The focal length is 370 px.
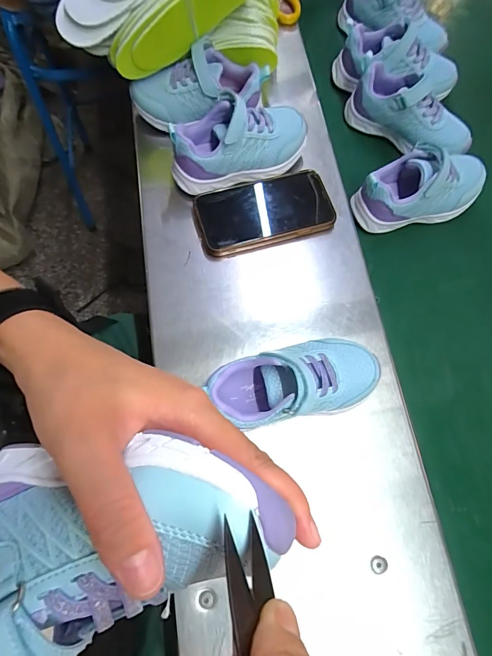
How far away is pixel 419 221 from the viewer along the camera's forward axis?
0.452 metres

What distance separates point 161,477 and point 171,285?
0.897 feet

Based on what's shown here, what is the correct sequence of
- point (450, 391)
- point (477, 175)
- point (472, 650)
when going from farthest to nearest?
point (477, 175) → point (450, 391) → point (472, 650)

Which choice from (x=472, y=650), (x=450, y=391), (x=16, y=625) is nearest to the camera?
(x=16, y=625)

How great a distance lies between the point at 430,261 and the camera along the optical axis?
44.1cm

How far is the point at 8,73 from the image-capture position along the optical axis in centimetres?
117.7

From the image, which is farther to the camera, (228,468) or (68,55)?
(68,55)

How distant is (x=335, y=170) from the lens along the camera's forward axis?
1.519ft

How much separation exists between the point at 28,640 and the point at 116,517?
5.9 cm

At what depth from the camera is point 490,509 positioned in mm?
359

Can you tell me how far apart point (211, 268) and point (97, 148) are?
1136mm

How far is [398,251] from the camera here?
449 millimetres

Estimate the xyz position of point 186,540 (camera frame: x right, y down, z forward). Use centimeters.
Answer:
(-2.1, 7.6, 13.2)

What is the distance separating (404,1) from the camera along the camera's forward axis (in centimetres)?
50.8

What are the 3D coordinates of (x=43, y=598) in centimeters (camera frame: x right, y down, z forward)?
(-7.4, 10.0, 13.6)

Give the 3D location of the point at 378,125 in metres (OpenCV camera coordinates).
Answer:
(0.173, -0.265, 0.484)

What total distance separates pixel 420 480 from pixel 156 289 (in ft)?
1.049

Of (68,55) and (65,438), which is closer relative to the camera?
(65,438)

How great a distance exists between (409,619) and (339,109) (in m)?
0.599

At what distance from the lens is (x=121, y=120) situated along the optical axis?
1.191 meters

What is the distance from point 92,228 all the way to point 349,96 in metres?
0.967

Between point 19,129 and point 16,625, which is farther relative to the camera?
point 19,129

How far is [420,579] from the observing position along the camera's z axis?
1.050 ft
